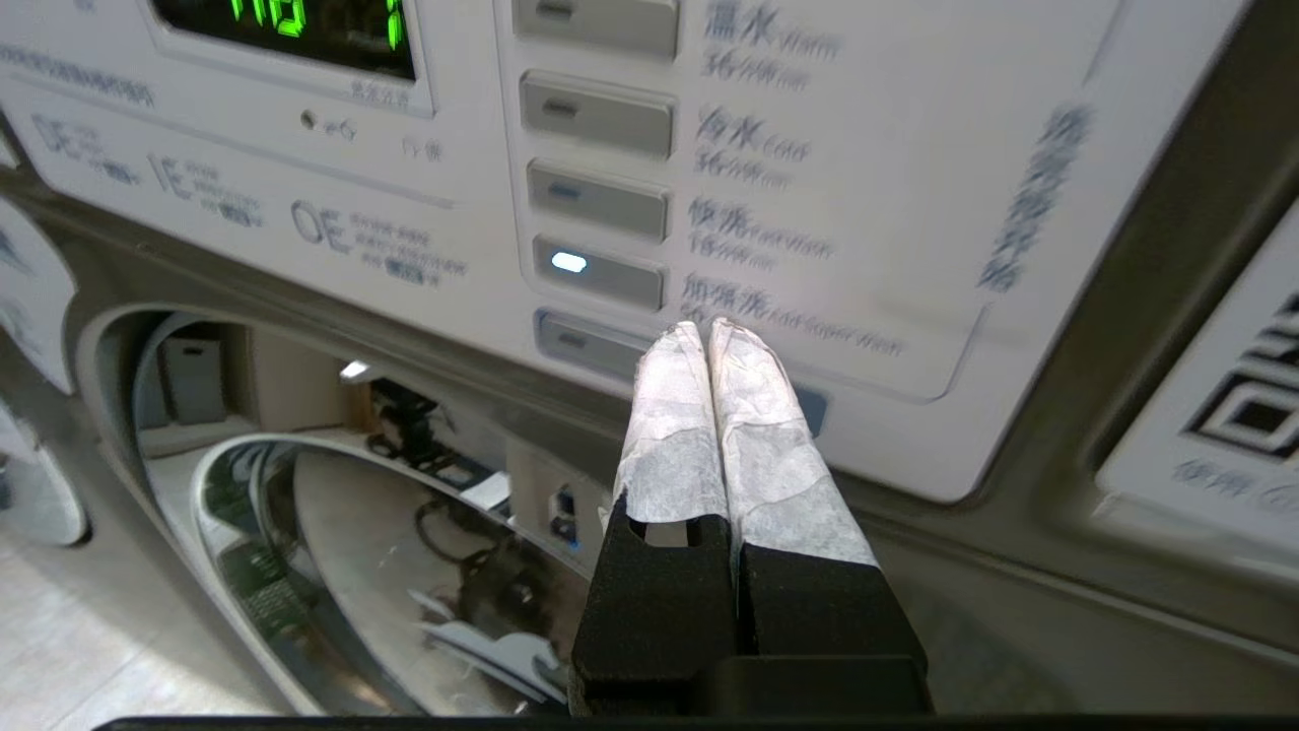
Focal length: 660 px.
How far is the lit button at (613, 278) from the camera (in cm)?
17.1
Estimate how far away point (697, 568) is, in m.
0.08
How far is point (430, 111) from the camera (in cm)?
15.3
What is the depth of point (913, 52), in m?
0.11
